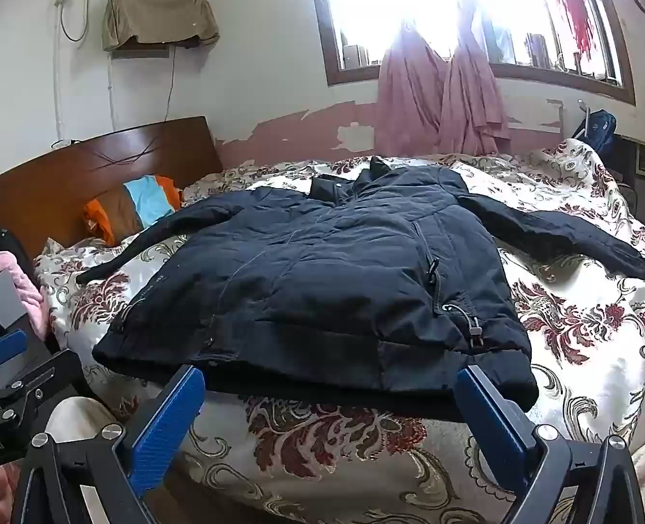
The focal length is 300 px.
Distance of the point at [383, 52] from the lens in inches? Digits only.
51.8
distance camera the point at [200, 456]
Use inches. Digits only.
9.6
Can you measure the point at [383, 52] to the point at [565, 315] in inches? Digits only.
63.2
